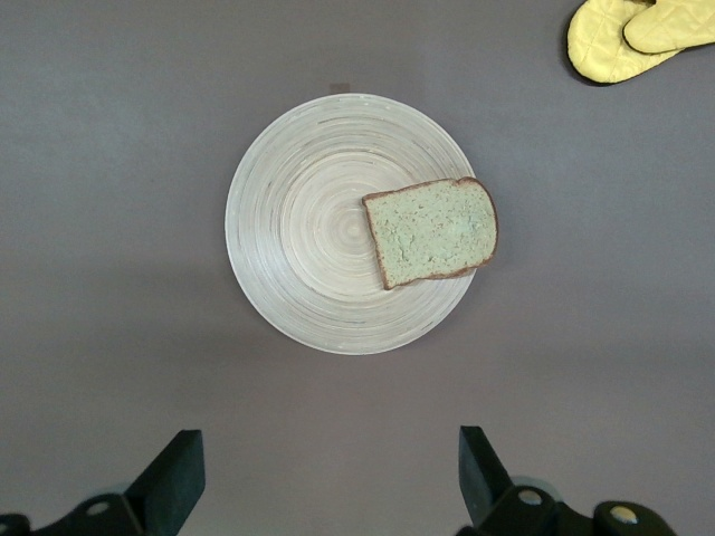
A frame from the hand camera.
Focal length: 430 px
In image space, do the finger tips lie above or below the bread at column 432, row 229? below
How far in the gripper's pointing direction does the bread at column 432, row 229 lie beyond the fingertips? approximately 33.6 cm
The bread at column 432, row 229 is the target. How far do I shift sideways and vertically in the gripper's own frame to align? right: 9.1 cm; up: 8.2 cm
